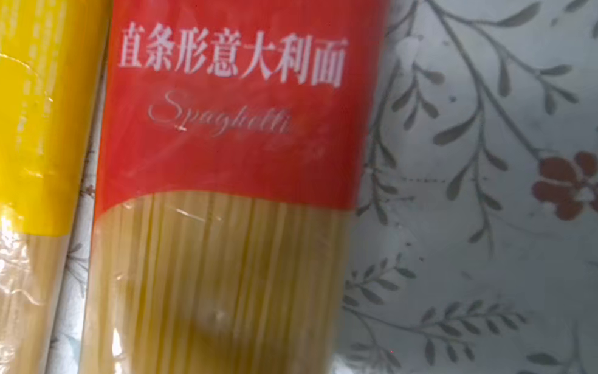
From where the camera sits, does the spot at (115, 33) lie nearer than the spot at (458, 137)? yes
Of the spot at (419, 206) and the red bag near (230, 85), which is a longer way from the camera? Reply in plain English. The spot at (419, 206), I'd say.
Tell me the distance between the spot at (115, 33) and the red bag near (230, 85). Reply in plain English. Approximately 3.9 centimeters.
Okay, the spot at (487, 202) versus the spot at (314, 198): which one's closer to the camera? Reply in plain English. The spot at (314, 198) is nearer.
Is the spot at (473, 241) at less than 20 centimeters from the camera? yes
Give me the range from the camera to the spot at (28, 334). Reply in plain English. Roughly 12.6 centimeters from the viewpoint.
